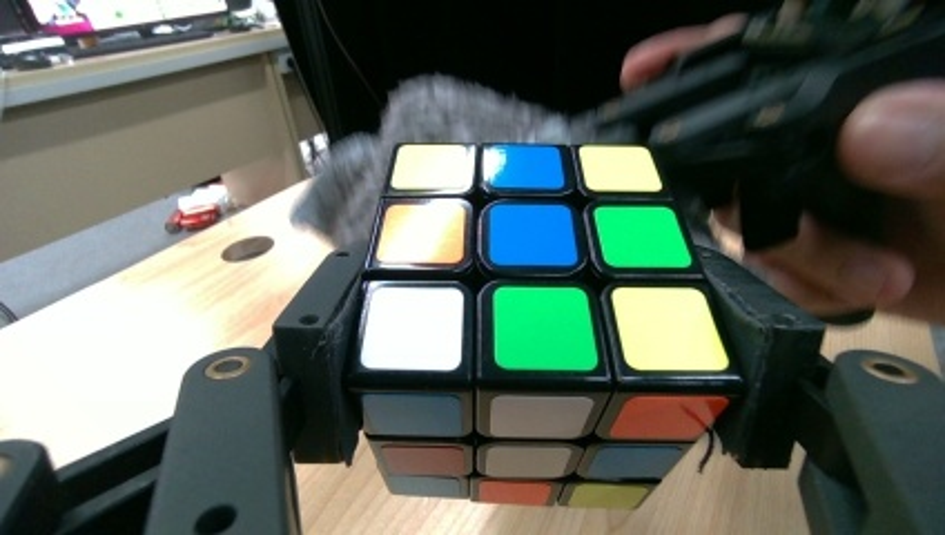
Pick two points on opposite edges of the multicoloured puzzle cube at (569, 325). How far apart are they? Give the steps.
Actual size ~ 6.1 cm
Opposite edges: (360, 321), (724, 328)
Size in pixels = sqrt((724 - 360)**2 + (328 - 321)**2) = 364 px
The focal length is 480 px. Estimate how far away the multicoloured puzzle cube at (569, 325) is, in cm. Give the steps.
Distance from the camera = focal length * actual size / size in pixels = 480 * 6.1 / 364 = 8.0 cm
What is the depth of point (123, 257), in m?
1.804
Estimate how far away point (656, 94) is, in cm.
15.6
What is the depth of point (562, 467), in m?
0.096
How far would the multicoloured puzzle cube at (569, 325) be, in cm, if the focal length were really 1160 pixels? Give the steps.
Distance from the camera = focal length * actual size / size in pixels = 1160 * 6.1 / 364 = 19.4 cm
